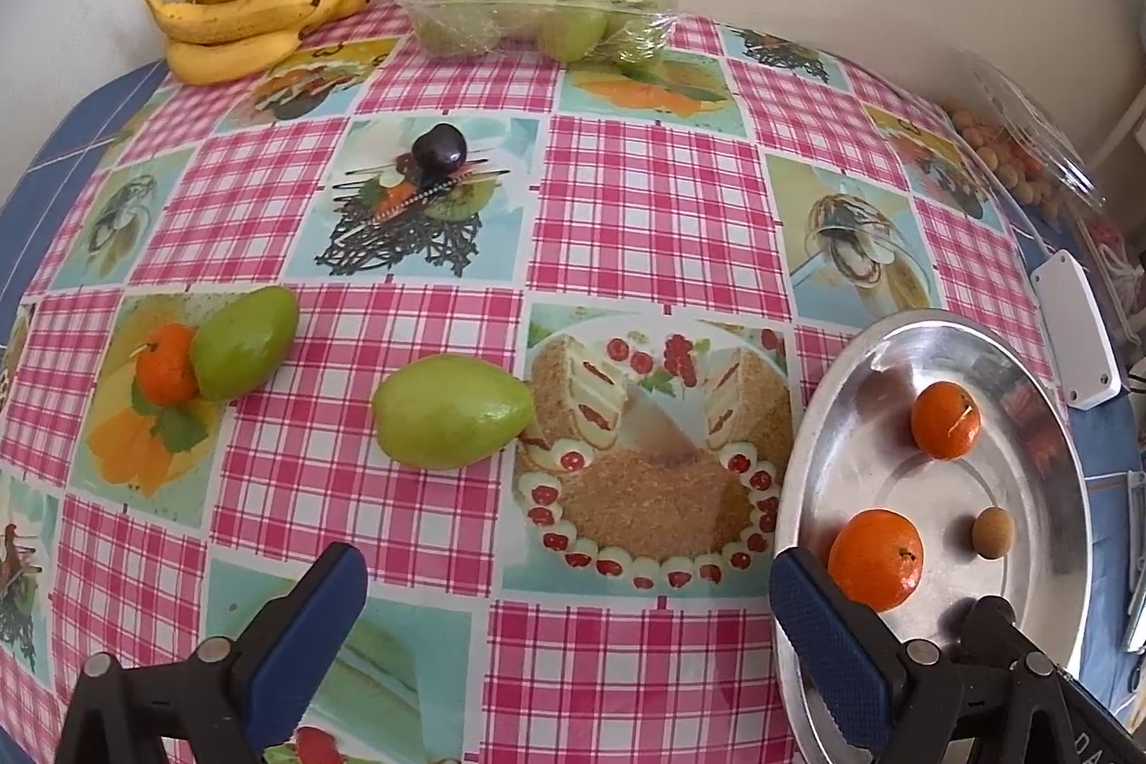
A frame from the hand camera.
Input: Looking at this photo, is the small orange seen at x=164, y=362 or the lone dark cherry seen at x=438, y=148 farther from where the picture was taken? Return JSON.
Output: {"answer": "lone dark cherry"}
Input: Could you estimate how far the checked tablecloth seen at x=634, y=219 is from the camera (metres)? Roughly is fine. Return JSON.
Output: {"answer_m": 0.22}
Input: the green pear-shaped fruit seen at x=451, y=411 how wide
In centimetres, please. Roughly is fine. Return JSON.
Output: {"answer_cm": 4}
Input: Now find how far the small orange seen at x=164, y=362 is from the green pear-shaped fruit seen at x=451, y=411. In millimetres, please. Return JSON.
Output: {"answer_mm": 139}
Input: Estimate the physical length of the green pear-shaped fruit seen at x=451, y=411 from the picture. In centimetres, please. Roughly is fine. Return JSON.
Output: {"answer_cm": 5}
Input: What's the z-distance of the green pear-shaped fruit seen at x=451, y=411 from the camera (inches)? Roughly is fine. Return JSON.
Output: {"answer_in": 6}
